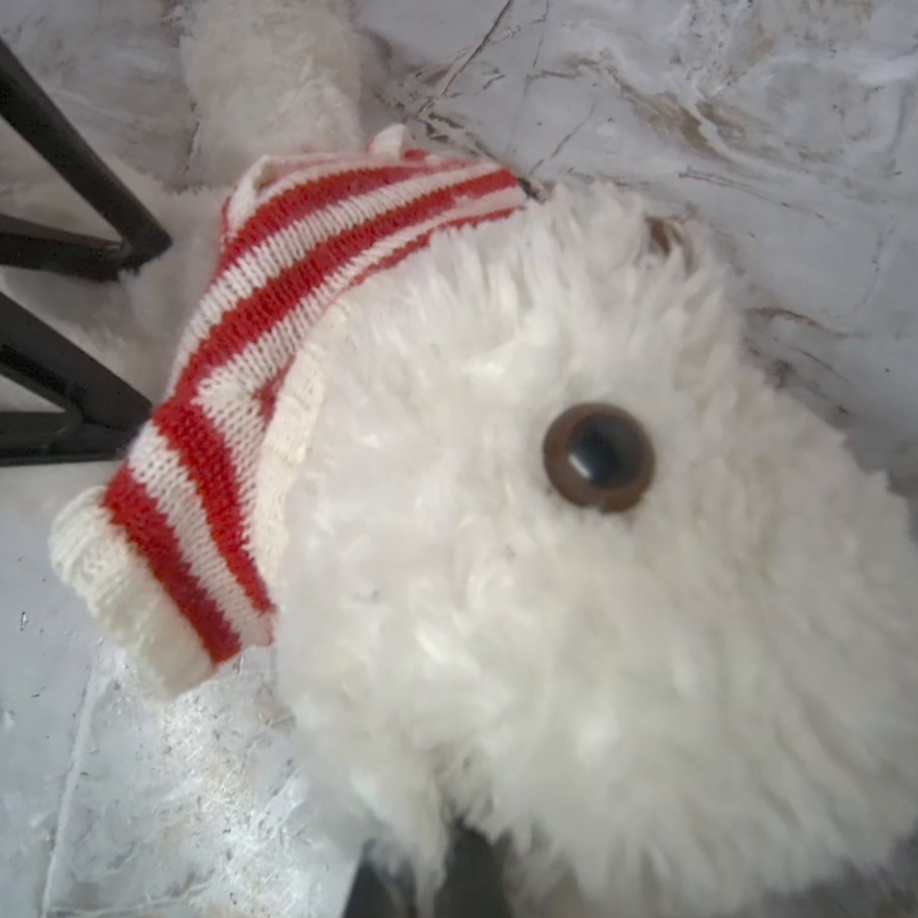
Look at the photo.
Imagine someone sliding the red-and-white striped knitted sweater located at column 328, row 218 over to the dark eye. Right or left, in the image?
Right.

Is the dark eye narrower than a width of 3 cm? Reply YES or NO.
YES.

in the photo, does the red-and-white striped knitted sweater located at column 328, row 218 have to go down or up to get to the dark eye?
Down.

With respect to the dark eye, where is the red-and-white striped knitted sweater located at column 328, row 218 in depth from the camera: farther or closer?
Farther.

